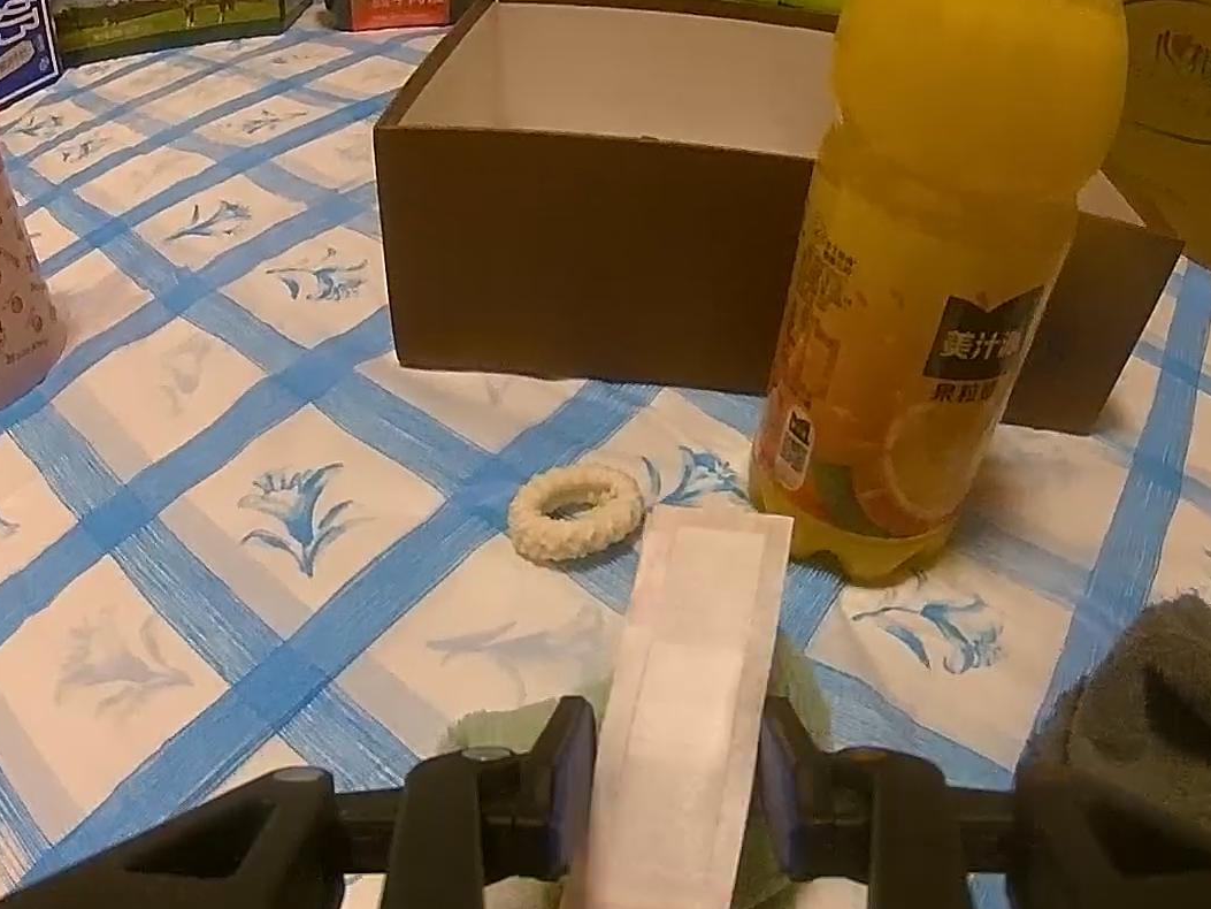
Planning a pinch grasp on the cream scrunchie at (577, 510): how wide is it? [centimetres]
5.4 cm.
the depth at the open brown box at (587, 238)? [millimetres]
326 mm.
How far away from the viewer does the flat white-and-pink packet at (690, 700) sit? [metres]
0.150 m.
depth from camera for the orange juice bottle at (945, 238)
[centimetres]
22.6 cm.
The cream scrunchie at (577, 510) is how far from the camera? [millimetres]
331 mm.
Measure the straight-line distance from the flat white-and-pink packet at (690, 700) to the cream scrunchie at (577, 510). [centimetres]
18.9 cm.
